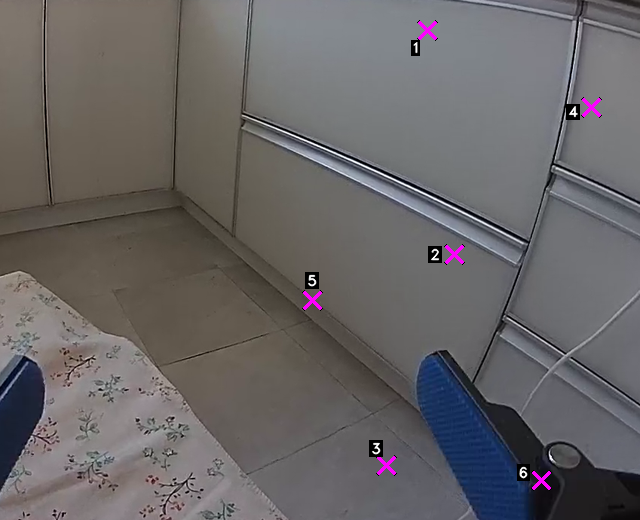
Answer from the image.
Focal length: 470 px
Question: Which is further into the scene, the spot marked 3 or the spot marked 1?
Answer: the spot marked 3

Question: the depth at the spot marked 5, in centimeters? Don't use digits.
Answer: one hundred centimetres

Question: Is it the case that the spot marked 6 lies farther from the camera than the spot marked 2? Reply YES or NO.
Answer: NO

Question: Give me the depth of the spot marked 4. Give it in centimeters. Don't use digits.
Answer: forty-six centimetres

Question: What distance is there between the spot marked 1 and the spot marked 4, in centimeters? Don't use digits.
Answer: twenty-seven centimetres

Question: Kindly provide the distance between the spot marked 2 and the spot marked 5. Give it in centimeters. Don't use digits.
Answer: forty centimetres

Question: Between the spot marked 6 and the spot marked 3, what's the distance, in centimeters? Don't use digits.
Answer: seventy-three centimetres

